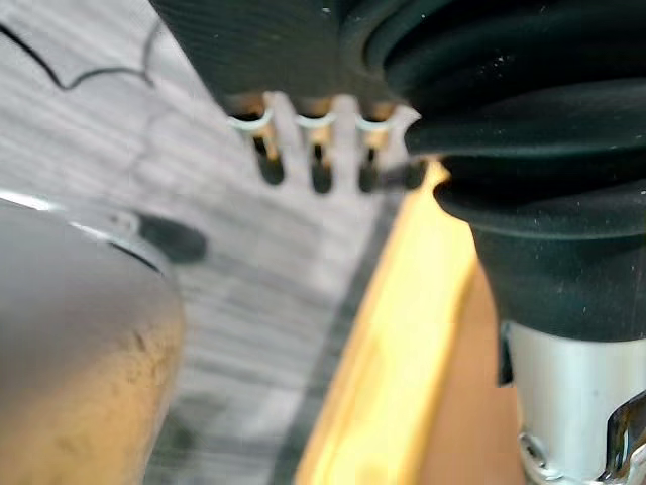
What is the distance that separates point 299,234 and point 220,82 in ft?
1.69

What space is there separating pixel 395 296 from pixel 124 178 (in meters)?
0.47

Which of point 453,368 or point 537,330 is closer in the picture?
point 537,330

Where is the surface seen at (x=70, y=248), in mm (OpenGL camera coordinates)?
(-131, 1, -153)

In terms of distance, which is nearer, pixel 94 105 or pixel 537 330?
pixel 537 330

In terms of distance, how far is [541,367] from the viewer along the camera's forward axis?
0.233 feet

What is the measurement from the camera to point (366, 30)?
0.214 feet

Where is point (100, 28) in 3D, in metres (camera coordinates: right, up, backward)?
(-0.358, 0.344, -0.467)

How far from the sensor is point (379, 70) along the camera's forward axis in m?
0.08

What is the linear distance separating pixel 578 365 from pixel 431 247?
46.4cm

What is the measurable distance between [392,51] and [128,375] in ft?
0.48

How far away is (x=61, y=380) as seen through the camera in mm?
96

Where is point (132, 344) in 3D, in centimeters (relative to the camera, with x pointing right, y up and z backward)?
(-8.7, -4.1, -13.4)

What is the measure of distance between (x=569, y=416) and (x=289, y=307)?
0.56 m

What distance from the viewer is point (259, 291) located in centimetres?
58.1

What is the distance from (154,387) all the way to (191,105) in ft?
1.70

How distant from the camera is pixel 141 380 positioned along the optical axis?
0.436 feet

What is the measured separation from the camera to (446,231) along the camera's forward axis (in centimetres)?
52.4

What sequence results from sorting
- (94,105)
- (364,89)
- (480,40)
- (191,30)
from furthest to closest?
(94,105)
(364,89)
(191,30)
(480,40)

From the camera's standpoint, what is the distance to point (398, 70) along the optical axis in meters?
0.07

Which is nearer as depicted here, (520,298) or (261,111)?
(520,298)

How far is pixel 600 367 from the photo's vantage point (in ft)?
0.20

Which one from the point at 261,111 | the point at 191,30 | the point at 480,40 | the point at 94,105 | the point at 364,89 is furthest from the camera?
the point at 94,105
